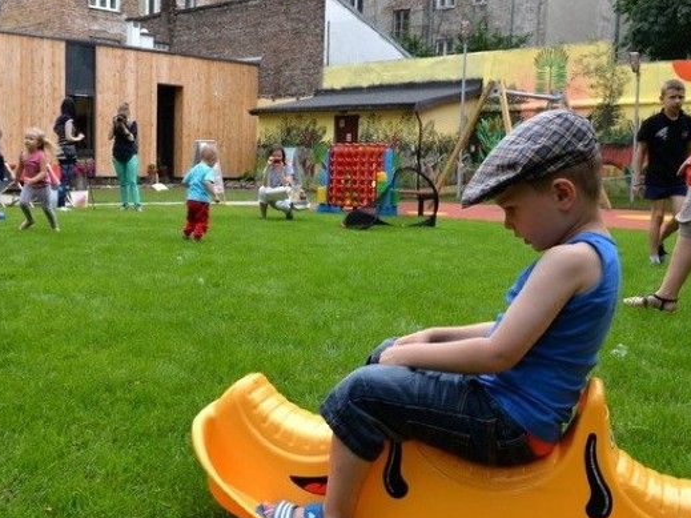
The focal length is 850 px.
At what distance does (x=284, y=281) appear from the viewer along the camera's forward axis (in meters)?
6.85

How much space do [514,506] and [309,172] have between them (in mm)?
27869

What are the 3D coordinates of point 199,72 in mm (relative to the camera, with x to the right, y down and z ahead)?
(-5223, -6652, 29895)

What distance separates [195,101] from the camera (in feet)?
98.1

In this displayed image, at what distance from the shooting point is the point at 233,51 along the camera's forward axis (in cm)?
3387

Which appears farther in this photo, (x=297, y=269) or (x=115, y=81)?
(x=115, y=81)

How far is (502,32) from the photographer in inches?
1533

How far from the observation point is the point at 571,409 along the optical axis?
2.15 metres

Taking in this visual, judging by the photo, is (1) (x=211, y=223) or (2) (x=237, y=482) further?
(1) (x=211, y=223)

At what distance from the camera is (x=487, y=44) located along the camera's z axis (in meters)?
37.1

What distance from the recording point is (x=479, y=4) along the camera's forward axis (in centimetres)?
3996

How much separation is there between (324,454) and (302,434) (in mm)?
127

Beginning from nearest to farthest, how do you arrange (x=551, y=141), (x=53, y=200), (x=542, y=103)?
1. (x=551, y=141)
2. (x=53, y=200)
3. (x=542, y=103)

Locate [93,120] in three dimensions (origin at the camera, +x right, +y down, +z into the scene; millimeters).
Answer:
(-8155, -4498, 26895)

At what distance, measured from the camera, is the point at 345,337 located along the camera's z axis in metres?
4.85

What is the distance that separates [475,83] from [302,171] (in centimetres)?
680

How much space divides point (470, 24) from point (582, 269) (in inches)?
1574

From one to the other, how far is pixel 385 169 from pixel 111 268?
30.0 feet

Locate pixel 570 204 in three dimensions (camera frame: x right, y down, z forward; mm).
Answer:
(534, -130, 2083)

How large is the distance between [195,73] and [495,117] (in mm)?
10930

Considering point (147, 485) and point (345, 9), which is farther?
point (345, 9)

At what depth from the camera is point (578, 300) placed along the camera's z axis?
206 centimetres

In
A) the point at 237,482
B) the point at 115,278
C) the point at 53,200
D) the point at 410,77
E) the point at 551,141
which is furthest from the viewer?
the point at 410,77
